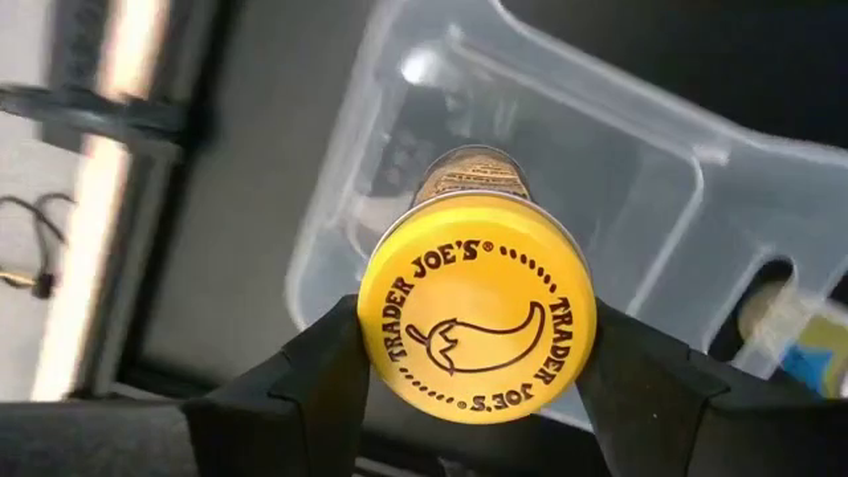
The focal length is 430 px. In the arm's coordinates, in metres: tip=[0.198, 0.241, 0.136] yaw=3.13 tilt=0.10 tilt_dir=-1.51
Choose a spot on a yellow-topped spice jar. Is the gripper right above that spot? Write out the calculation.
Yellow-topped spice jar: pixel (478, 325)
Going straight down, the gripper lands at: (467, 317)
Gap right in the image ≈ 0.001 m
Gap up in the image ≈ 0.009 m
Image right, in the arm's axes = (cos(yaw), sin(yaw)) = (cos(3.13), sin(3.13)) = (-1.000, 0.012)
Image up, in the arm's axes = (-sin(yaw), cos(yaw)) = (-0.012, -1.000)
Move = gap right × image right + gap up × image up = 0.001 × (-1.000, 0.012) + 0.009 × (-0.012, -1.000) = (-0.001, -0.009) m
Goal = tip + move = (0.198, 0.241) + (-0.001, -0.009) = (0.197, 0.232) m
Length of the move = √((-0.001)² + (-0.009)²) = 0.009 m
Lined up (within 0.02 m)? 0.009 < 0.02, so yes
